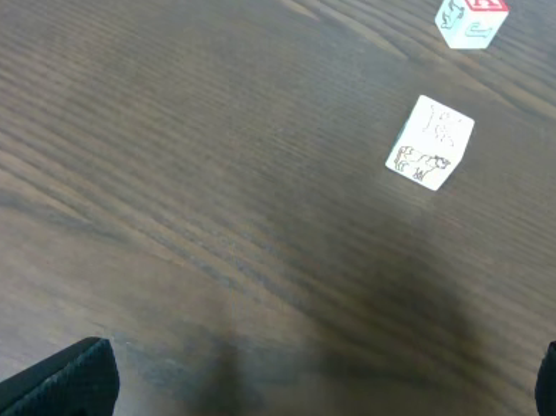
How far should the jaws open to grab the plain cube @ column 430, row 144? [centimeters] Somewhere near 3.2 centimeters.
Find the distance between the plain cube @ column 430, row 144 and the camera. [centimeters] I'd estimate 21.9 centimeters.
